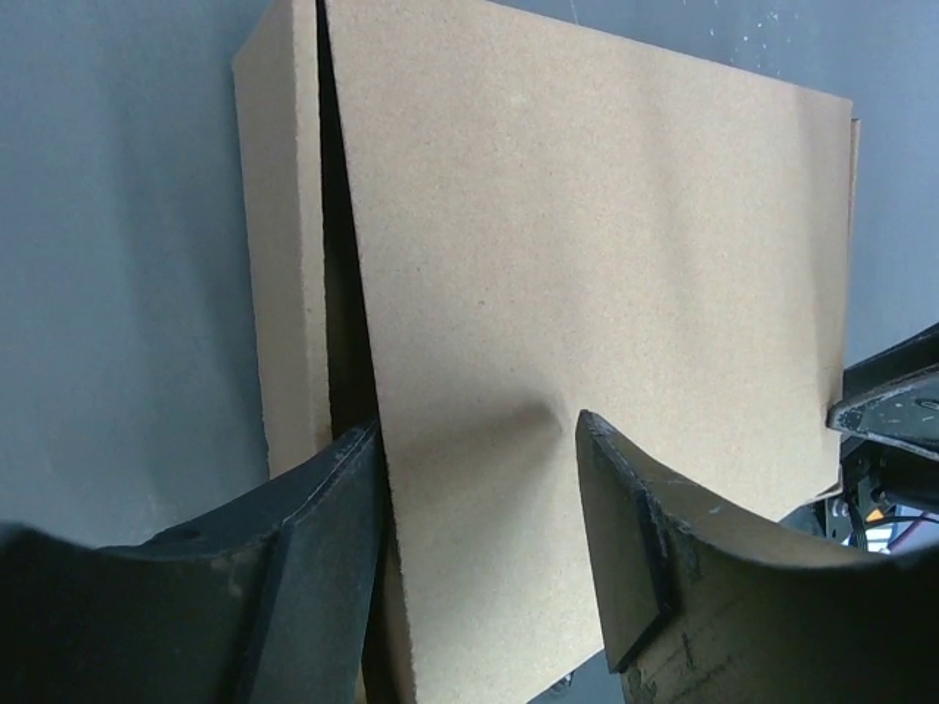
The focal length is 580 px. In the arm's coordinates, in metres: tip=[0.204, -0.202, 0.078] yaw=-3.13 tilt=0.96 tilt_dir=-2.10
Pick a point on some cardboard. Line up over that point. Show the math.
Cardboard: at (602, 220)
Going straight down, the gripper lands at: (480, 426)
Error right in the image: about 0.040 m
Error up in the image: about 0.056 m
Image right, in the arm's axes = (cos(yaw), sin(yaw)) = (cos(-3.13), sin(-3.13)) = (-1.000, -0.012)
Image up, in the arm's axes = (-sin(yaw), cos(yaw)) = (0.012, -1.000)
Move = error right * image right + error up * image up = 0.040 * (-1.000, -0.012) + 0.056 * (0.012, -1.000) = (-0.039, -0.056) m
Goal = tip + move = (0.204, -0.202) + (-0.039, -0.056) = (0.165, -0.258) m
Distance to move = sqrt((-0.039)^2 + (-0.056)^2) = 0.068 m
Lined up before moving (within 0.02 m)? 0.068 >= 0.02, so no
